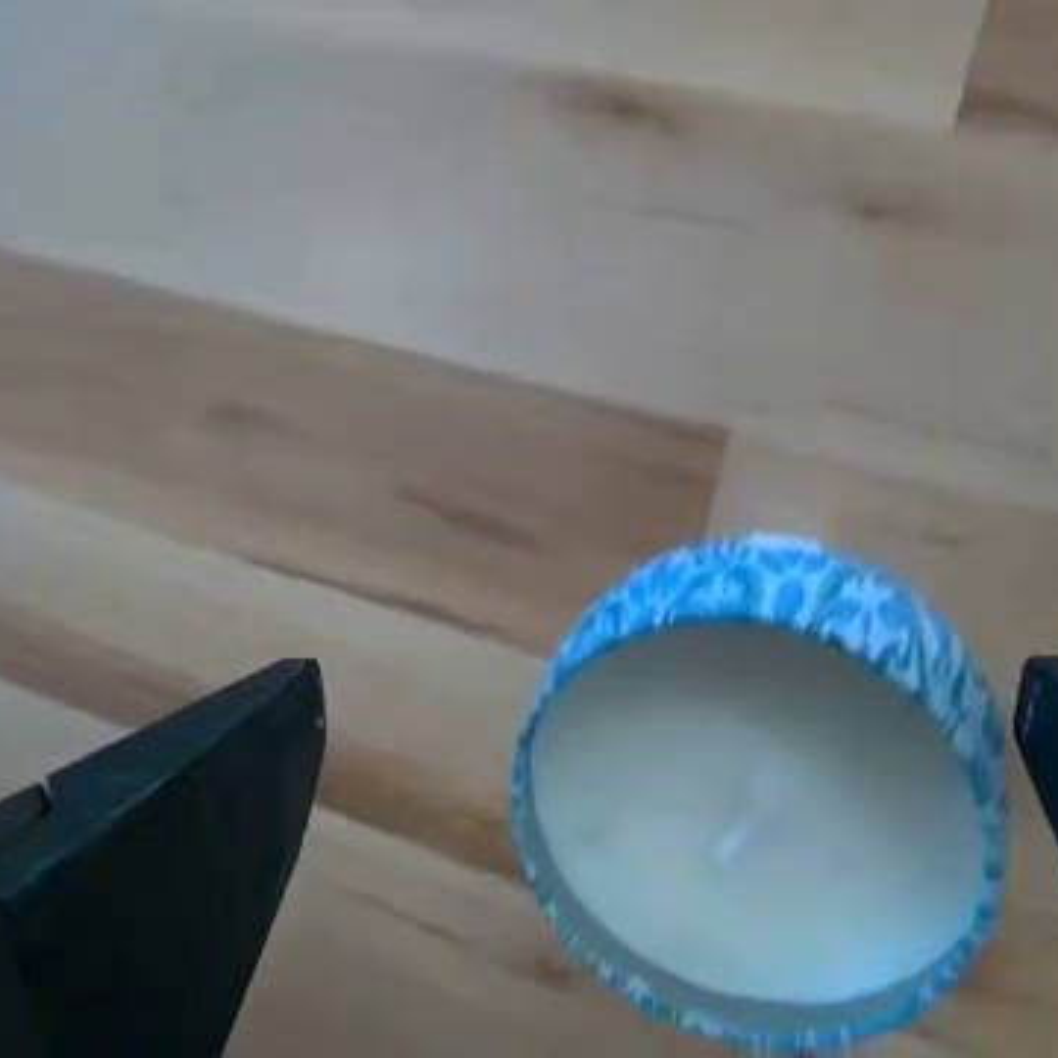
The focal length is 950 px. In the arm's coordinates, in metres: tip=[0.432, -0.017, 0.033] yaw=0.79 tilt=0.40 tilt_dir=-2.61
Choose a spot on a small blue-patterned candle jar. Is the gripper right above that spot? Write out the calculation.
Small blue-patterned candle jar: at (759, 792)
Spot straight below the gripper: (691, 690)
Error right in the image ~ 0.008 m
Error up in the image ~ -0.012 m
Image right, in the arm's axes = (cos(yaw), sin(yaw)) = (cos(0.79), sin(0.79)) = (0.704, 0.710)
Image up, in the arm's axes = (-sin(yaw), cos(yaw)) = (-0.710, 0.704)
Move = error right * image right + error up * image up = 0.008 * (0.704, 0.710) + (-0.012) * (-0.710, 0.704) = (0.014, -0.003) m
New position = tip + move = (0.432, -0.017) + (0.014, -0.003) = (0.446, -0.020) m
Length of the move = sqrt(0.014**2 + (-0.003)**2) = 0.014 m
Lined up (within 0.02 m)? 0.014 < 0.02, so yes
